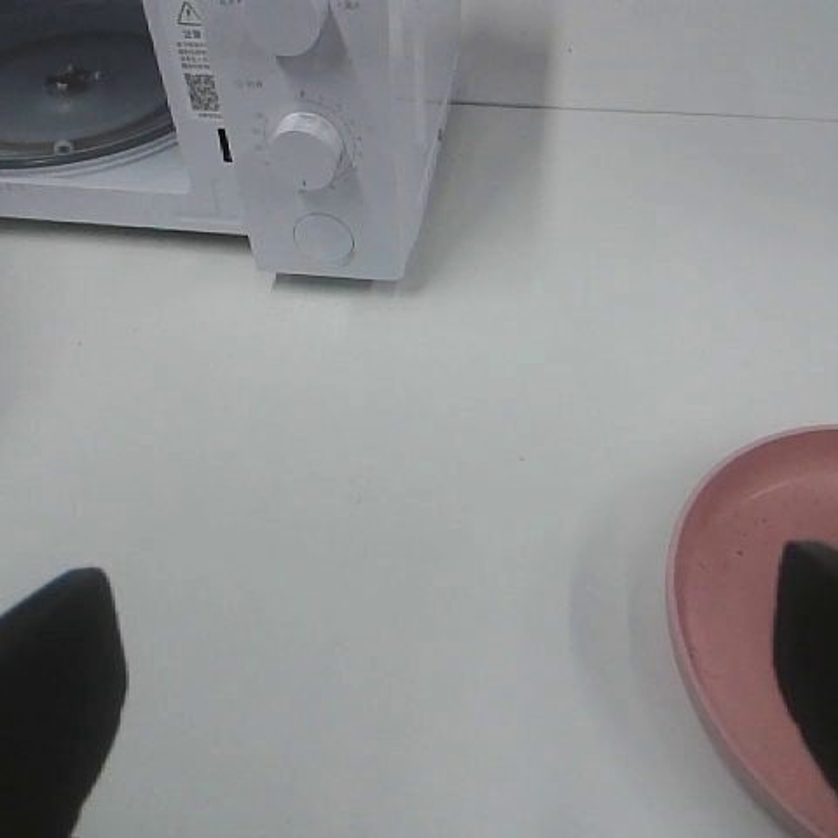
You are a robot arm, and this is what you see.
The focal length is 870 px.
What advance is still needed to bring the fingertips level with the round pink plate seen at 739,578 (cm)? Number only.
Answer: 23.1
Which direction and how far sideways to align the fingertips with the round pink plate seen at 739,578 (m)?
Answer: 0.141 right
